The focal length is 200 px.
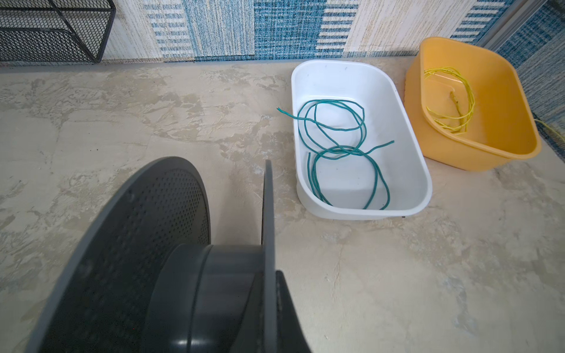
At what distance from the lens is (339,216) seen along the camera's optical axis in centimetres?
23.6

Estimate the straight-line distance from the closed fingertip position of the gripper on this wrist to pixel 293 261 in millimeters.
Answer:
168

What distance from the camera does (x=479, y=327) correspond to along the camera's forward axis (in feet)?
0.755

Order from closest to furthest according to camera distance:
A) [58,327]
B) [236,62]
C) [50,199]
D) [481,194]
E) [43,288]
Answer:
1. [58,327]
2. [43,288]
3. [50,199]
4. [481,194]
5. [236,62]

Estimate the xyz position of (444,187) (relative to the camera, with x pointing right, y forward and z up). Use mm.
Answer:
(273, 310, -25)

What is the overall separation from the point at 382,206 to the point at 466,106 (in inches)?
11.67

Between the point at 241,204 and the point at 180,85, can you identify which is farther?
the point at 180,85

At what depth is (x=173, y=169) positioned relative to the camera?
5.10 inches

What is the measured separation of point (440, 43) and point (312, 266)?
464 mm

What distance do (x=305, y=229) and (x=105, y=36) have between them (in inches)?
15.80

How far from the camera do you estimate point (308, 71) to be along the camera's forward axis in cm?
33.3

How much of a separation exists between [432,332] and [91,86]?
24.40 inches

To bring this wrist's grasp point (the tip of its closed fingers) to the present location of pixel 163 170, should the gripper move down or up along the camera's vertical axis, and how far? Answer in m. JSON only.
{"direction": "up", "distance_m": 0.051}

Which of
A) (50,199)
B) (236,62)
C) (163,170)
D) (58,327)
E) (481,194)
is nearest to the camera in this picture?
(58,327)

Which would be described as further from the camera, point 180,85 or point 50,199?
point 180,85

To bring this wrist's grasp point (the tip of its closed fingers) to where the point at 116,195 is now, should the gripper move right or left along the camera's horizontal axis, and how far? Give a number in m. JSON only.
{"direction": "left", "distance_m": 0.068}

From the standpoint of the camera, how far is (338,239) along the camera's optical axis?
26.5cm

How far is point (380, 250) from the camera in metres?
0.262

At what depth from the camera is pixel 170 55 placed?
0.425m

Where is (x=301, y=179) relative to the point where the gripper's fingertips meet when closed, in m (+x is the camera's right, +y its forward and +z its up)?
(0.036, 0.134, 0.042)

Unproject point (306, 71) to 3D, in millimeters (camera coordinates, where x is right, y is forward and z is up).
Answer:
(59, 330, 155)

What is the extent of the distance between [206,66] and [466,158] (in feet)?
1.562

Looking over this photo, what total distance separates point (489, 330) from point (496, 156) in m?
0.207

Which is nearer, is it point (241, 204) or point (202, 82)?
point (241, 204)

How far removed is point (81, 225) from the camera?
255 millimetres

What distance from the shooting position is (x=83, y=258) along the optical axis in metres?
0.072

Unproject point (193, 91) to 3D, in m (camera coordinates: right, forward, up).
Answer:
(-0.145, 0.372, 0.139)
